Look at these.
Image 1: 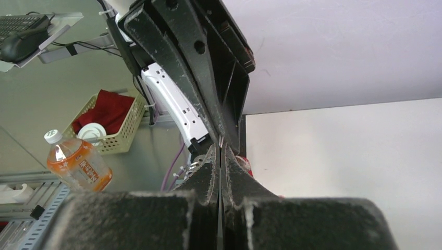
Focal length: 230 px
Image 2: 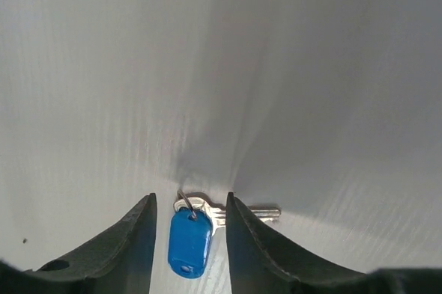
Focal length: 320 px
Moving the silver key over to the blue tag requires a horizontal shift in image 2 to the left.
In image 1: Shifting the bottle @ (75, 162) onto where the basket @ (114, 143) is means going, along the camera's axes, 11 mm right, 32 mm up and 165 mm forward.
